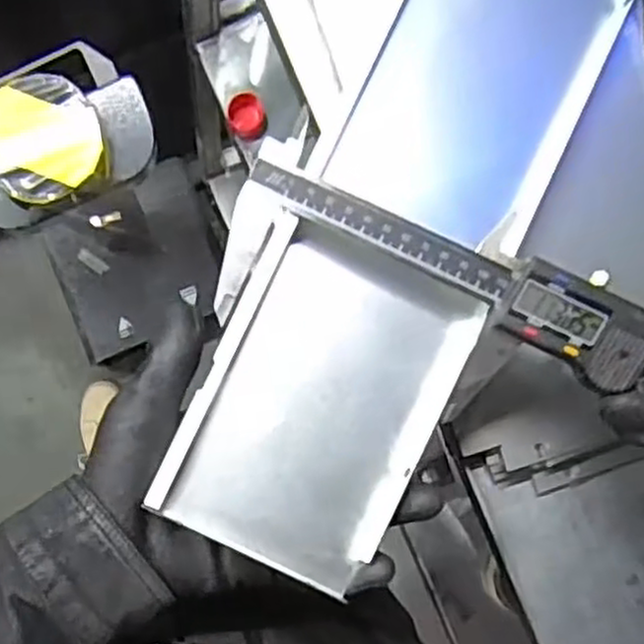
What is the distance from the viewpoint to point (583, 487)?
1.492 feet

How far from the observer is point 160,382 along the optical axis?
0.352m

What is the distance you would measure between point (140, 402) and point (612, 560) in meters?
0.292

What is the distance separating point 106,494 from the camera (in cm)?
33.9

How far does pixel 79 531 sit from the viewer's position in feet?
1.086

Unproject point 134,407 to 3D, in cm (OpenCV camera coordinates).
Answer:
(-9.1, 4.1, 34.7)

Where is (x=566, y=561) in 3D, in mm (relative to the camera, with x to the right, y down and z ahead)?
(139, 142, 454)

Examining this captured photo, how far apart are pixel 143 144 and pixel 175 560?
0.364m

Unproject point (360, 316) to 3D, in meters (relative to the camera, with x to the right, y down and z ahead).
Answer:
(0.017, -0.001, 0.414)

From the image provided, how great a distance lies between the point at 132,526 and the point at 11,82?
34.8 cm

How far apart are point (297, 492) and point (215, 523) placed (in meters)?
0.045

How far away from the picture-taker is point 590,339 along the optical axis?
37.4 cm

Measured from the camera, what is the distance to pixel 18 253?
1.396m

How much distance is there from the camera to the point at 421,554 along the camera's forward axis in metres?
0.785

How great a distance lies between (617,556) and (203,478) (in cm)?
25.4

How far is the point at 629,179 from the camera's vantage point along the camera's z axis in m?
0.455

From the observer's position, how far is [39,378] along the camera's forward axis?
1.432 metres
